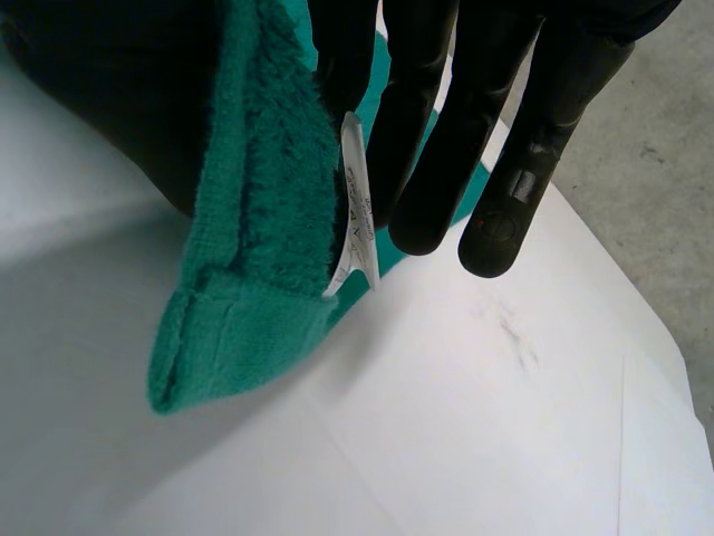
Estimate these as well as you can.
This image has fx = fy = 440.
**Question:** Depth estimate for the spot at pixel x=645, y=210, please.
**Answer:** roughly 55.1 centimeters

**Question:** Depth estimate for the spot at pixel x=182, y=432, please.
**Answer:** roughly 12.5 centimeters

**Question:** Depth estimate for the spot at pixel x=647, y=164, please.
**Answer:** roughly 53.3 centimeters

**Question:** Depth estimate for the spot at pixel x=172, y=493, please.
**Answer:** roughly 11.6 centimeters

